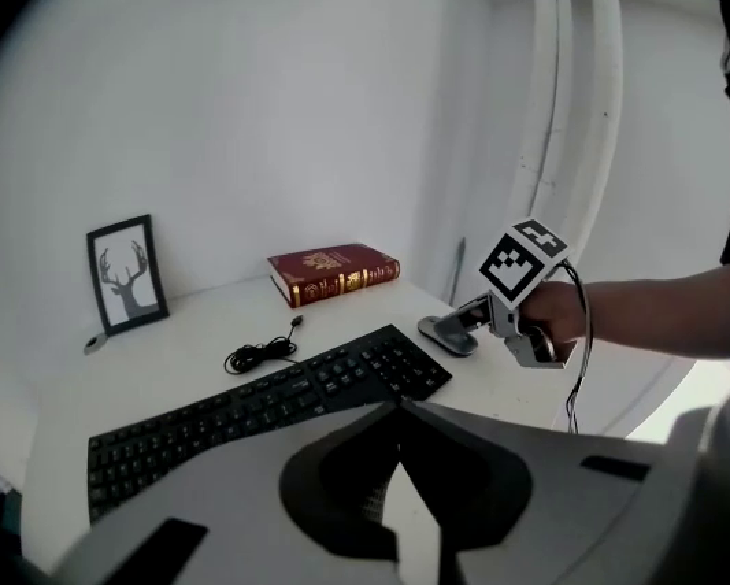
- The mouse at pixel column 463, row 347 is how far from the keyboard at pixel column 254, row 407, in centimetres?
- Looks like 28.2 cm.
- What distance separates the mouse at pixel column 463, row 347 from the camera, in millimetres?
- 282 mm from the camera.
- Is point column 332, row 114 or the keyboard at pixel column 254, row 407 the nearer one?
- The keyboard at pixel column 254, row 407 sits closer.
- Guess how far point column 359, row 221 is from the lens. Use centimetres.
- Looks like 58.3 cm.
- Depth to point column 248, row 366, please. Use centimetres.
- It's about 24.7 cm away.
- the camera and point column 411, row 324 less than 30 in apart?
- Yep.
